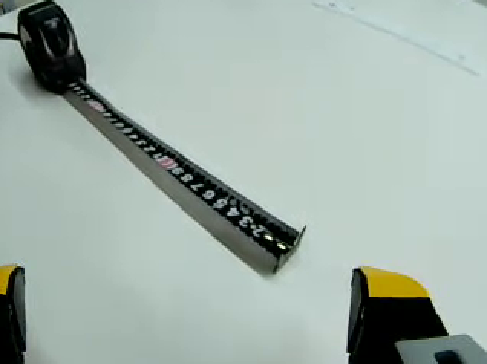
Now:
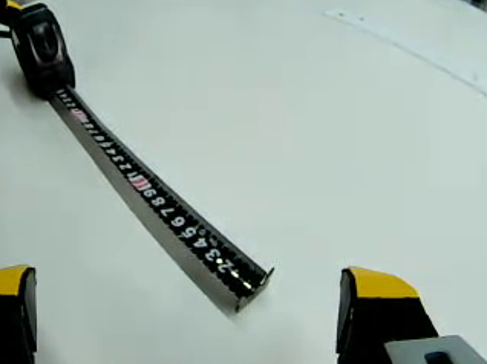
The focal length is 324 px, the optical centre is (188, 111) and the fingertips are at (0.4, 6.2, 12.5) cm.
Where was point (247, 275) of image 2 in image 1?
[280, 237]
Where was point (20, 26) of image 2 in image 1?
[30, 23]
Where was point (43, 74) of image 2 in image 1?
[55, 68]
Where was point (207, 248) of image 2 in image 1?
[239, 217]
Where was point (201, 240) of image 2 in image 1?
[233, 210]
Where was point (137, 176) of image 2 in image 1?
[162, 157]
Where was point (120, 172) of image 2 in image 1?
[145, 154]
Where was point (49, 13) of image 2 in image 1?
[59, 8]
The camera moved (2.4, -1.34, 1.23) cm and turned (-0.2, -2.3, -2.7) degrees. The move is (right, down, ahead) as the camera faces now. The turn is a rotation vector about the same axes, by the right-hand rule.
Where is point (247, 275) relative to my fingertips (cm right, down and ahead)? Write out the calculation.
Same point in image 1: (280, 237)
Lens distortion: noticeable, but triangulation still works here
Without the rotation = (280, 237) rotated by (0.2, 2.3, 2.7) degrees = (288, 242)
Shift in x = 288 - 247 = 41 px
Pixels from centre = 288 - 188 = 100 px
Depth = (focal length · move right - pixels from centre · move ahead) / shift = (324 · 2.4 - 100 · 1.23) / 41 = (777.6 - 123) / 41 = 654.6 / 41 = 16.0 cm
Right of the camera ≈ 3.3 cm
Down from the camera ≈ 9.0 cm
From the fingertips = (right, down, depth) - fingertips = (3.3, 9.0, 16.0) - (0.4, 6.2, 12.5) = (2.9, 2.8, 3.5) cm
Between the fingers? no
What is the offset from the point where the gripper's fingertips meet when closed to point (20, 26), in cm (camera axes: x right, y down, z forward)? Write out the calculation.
Same point in image 1: (30, 23)
Lens distortion: too large to triangulate
Estimated depth ≈ 27.8 cm
Right of the camera ≈ -16.3 cm
Down from the camera ≈ -8.3 cm
From the fingertips = (right, down, depth) - fingertips = (-16.3, -8.3, 27.8) - (0.4, 6.2, 12.5) = (-16.7, -14.5, 15.3) cm
Between the fingers? no
